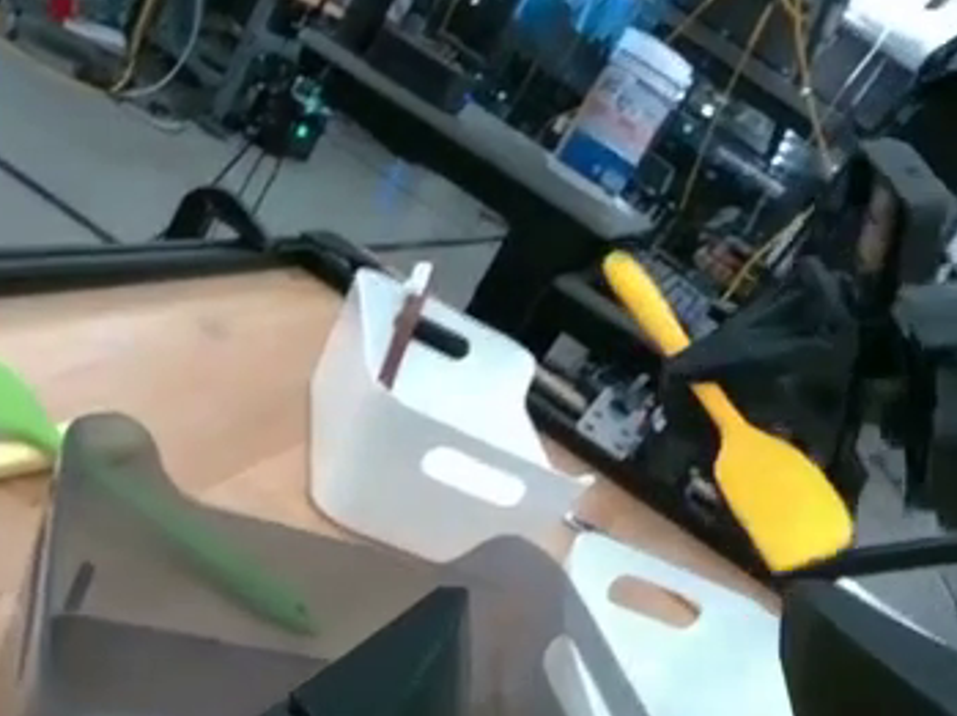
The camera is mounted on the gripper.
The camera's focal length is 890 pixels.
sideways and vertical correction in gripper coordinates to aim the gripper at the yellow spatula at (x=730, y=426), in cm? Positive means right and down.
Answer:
[6.9, 5.7]
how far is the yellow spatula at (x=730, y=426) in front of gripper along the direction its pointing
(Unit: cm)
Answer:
25.3
